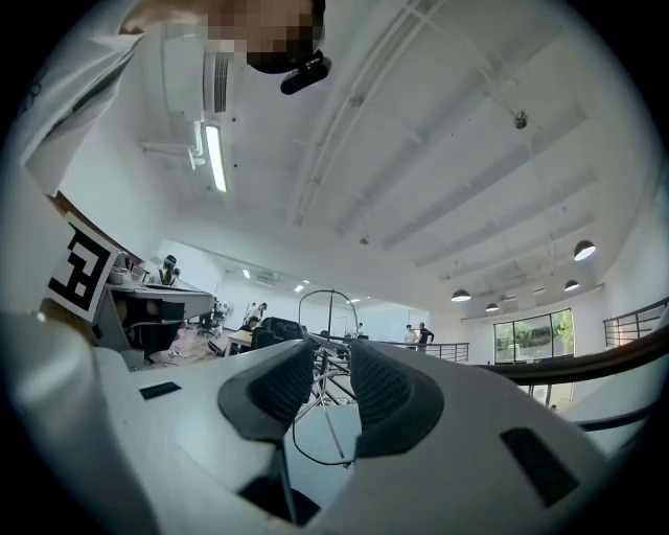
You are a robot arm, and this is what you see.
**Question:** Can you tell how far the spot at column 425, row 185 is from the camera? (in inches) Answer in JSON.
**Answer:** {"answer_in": 64.4}

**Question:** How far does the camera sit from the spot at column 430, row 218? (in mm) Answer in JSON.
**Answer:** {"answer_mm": 1986}

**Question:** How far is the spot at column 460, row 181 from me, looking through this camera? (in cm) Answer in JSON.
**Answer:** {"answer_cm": 144.8}

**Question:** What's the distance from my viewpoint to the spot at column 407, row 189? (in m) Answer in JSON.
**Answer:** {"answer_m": 1.745}

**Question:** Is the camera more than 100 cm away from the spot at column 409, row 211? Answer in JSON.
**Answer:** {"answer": true}

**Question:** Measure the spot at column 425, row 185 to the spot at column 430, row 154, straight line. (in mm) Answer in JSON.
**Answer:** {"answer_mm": 391}

